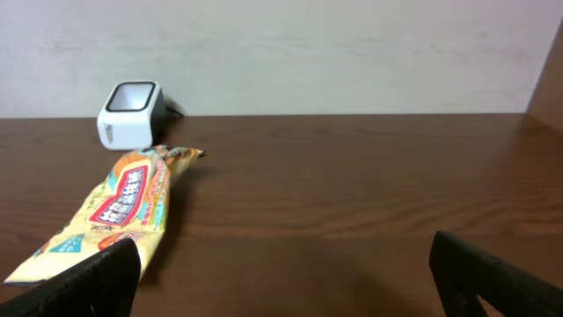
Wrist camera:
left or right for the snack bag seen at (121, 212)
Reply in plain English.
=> Pretty sure it's left.
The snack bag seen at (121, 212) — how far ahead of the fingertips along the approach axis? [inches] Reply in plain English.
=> Around 7.1 inches forward.
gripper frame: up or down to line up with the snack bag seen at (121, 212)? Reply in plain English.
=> Move down.
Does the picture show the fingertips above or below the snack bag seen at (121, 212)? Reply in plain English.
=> The fingertips appear below the snack bag seen at (121, 212) in the picture.
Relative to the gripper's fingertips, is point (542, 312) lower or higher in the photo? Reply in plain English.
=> In the photo, point (542, 312) appears lower than the gripper's fingertips.
